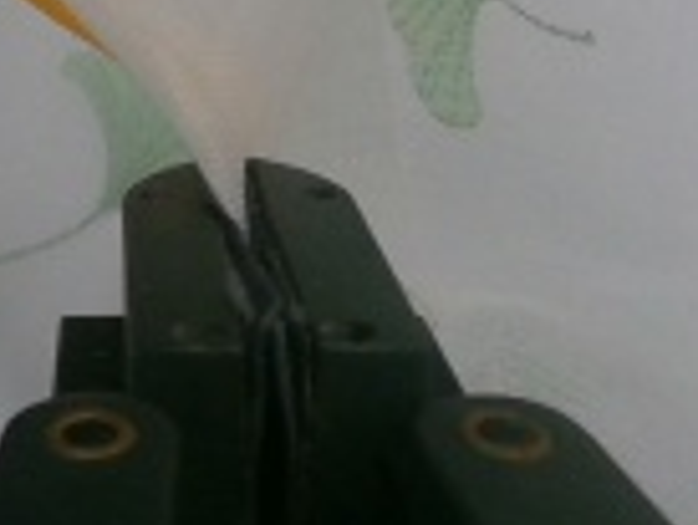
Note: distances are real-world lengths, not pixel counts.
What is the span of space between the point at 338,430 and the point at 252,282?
0.79 inches

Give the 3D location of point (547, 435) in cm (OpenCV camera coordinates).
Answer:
(1.3, 1.2, 8.1)

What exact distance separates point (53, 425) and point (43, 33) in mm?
160

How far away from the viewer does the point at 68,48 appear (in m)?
0.22

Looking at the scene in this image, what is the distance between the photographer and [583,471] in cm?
7.6

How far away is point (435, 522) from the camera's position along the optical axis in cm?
7.4

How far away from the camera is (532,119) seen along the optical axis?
235 millimetres

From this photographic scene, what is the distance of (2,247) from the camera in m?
0.20

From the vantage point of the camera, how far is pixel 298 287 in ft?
0.31

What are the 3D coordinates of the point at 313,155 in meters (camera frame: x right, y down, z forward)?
(-0.008, -0.021, 0.223)

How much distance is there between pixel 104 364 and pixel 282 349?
1.8 centimetres

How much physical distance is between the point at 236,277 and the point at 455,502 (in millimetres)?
37

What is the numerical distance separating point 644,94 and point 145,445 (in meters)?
0.19

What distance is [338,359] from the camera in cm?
8.4

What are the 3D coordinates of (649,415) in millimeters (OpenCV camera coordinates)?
(53, 28, 219)

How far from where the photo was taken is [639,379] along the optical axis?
0.725ft

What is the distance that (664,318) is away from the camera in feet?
0.74
